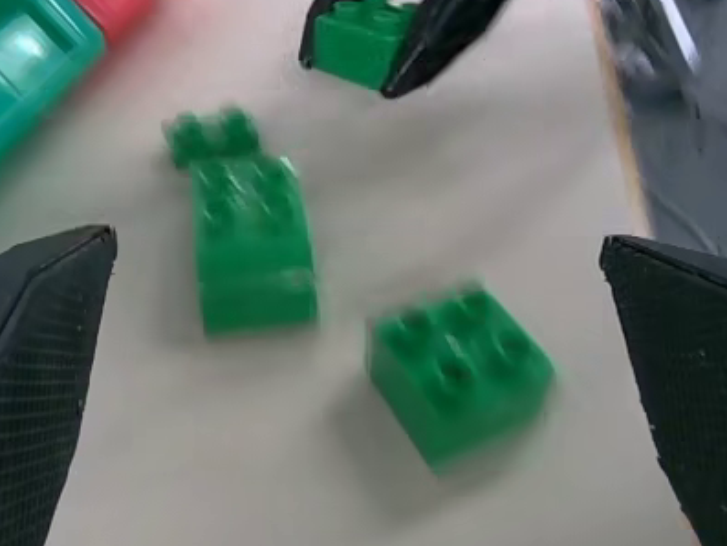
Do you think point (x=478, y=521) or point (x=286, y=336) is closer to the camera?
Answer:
Point (x=478, y=521)
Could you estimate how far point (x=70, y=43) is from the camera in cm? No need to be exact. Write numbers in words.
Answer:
Twenty-three centimetres
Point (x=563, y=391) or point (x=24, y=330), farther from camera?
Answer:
Point (x=563, y=391)
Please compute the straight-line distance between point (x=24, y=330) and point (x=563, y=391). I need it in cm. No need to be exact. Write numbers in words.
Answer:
Fifteen centimetres
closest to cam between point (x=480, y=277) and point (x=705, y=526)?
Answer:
Point (x=705, y=526)
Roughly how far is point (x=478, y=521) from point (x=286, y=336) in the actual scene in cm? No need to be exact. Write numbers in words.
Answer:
Seven centimetres
